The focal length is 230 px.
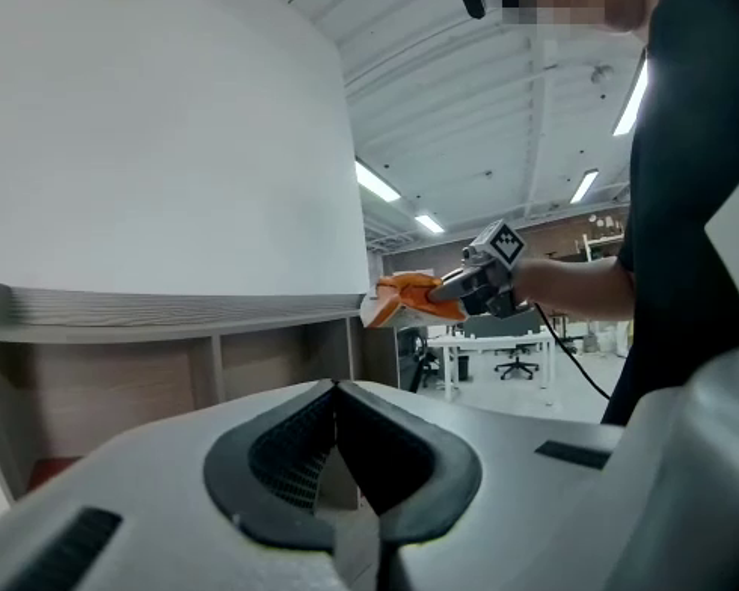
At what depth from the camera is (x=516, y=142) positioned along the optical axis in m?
2.18

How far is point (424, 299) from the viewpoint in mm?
400

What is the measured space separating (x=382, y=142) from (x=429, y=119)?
1.763ft

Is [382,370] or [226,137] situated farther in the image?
[382,370]

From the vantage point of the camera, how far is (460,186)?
127.94 inches

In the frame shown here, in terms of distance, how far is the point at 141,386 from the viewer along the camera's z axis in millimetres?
257

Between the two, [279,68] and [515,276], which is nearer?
[515,276]

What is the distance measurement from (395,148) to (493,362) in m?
3.76

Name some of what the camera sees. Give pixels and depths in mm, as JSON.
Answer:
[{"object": "pack", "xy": [406, 296], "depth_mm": 377}]

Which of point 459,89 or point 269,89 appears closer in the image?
point 269,89

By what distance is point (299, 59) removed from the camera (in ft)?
2.13

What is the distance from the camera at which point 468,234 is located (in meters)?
4.92

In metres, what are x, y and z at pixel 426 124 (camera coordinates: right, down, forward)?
(0.612, -1.648, 1.880)

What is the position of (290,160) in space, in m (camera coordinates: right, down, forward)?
(-0.230, -0.408, 0.586)

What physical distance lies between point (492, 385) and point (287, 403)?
11.811 ft

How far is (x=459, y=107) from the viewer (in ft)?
5.44

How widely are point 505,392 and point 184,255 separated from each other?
343.2 cm

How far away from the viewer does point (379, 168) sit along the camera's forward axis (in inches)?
102.75
